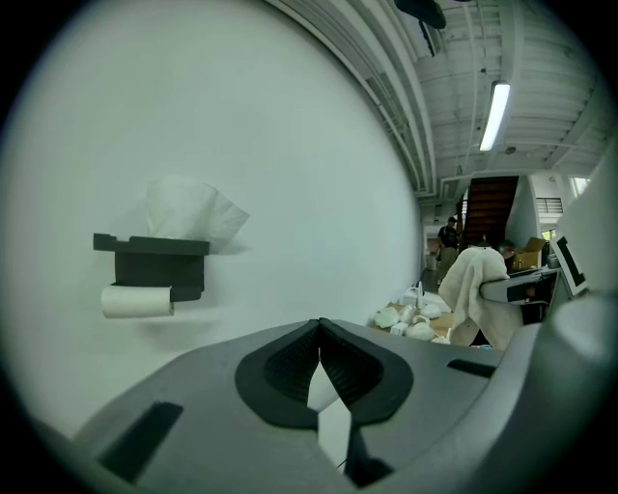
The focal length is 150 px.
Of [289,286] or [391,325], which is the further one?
[391,325]

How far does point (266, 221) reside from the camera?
0.347 metres

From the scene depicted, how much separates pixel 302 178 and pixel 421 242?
426.6 centimetres

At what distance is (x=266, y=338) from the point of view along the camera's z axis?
7.8 cm

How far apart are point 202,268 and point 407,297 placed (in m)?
1.445

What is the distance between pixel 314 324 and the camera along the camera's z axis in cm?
9.8

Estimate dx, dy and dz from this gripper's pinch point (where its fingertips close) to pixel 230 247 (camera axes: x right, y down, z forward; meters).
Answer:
(-0.182, -0.053, 0.175)

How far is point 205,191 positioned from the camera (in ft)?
0.636

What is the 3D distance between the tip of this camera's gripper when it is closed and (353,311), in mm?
640

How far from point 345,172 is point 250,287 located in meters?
0.602

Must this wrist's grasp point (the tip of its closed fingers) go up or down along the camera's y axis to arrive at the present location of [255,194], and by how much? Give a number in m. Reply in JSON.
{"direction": "up", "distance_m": 0.179}

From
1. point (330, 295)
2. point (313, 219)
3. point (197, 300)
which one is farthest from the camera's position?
point (330, 295)

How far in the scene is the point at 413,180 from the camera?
99.83 inches

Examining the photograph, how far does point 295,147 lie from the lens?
408mm

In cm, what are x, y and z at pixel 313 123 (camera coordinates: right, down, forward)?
(0.1, -47.7, 46.6)

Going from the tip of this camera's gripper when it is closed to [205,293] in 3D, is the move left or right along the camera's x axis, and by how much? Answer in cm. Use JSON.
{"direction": "left", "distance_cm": 22.1}

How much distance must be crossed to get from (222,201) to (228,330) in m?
0.270

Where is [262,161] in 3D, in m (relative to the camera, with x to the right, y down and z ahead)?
(-0.130, -0.219, 0.331)

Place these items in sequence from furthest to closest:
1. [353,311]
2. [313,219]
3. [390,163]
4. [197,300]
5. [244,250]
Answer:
[390,163] → [353,311] → [313,219] → [244,250] → [197,300]

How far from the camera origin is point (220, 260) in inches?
10.61

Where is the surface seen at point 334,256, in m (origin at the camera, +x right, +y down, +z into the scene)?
(0.081, 0.033, 0.543)

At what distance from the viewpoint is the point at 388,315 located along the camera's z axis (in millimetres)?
752

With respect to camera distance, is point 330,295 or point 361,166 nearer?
point 330,295

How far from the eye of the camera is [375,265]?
85.0 cm

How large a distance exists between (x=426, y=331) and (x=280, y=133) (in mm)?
1029

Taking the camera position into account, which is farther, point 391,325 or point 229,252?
point 391,325

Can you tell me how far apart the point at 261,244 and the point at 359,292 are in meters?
0.562
